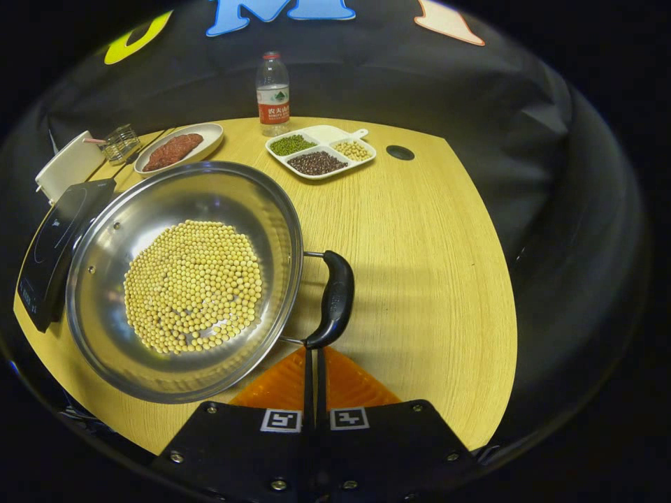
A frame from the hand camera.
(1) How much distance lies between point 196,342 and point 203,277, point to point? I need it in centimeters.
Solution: ~7.6cm
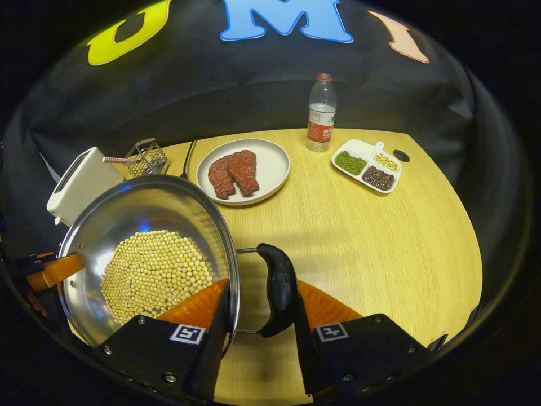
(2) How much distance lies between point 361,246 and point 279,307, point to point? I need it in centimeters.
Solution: ~22.8cm
